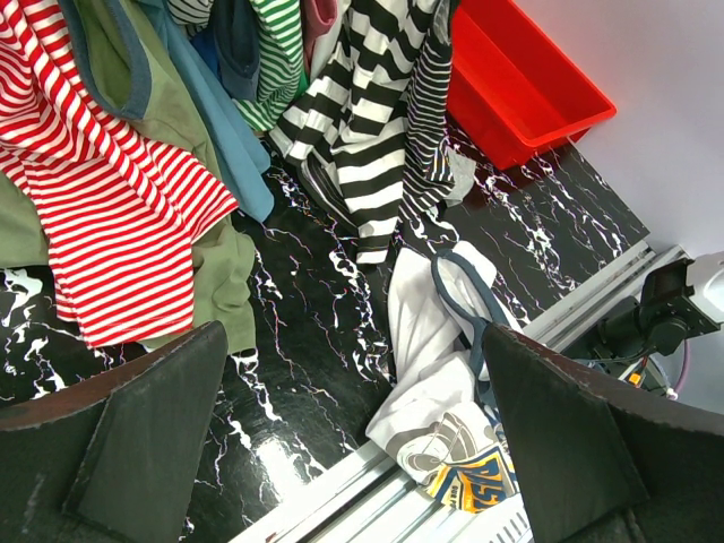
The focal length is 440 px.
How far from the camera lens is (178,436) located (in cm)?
10.8

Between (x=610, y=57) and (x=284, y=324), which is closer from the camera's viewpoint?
(x=284, y=324)

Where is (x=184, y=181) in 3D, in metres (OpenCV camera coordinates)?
(-0.165, -0.087, 0.405)

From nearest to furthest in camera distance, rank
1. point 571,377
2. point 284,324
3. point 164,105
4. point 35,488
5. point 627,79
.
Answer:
1. point 35,488
2. point 571,377
3. point 164,105
4. point 284,324
5. point 627,79

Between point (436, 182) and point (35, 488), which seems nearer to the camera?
point (35, 488)

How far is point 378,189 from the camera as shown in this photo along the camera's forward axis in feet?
1.731

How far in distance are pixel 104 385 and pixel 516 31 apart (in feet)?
3.236

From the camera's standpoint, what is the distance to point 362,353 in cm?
48.3

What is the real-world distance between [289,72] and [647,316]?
0.483m

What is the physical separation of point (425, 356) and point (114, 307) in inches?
11.57

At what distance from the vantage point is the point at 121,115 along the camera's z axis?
33.0cm

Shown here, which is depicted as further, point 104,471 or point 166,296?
point 166,296

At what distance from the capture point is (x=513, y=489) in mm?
374

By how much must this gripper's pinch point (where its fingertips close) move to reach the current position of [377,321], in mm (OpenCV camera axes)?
(18, 34, 358)

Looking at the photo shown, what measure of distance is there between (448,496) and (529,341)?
35.0 centimetres

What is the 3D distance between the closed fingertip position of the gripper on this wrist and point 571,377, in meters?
0.072

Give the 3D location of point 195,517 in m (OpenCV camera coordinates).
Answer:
(-0.140, 0.201, 0.362)

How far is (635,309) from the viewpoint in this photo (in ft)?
1.850

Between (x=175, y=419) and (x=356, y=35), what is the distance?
0.426 meters

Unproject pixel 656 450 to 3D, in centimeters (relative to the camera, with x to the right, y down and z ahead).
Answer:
(4.3, 2.6, 6.4)

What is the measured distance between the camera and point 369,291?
0.524 m

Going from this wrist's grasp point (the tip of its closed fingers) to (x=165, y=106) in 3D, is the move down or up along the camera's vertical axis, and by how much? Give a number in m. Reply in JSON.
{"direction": "up", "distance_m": 0.155}

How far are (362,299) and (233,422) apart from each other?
195 millimetres

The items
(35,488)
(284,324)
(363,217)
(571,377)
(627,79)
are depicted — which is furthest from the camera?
(627,79)

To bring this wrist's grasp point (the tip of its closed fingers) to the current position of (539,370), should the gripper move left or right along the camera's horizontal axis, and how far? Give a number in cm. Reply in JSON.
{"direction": "right", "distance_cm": 4.4}

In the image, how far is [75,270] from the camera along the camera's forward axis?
0.378m

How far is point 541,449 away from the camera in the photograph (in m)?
0.103
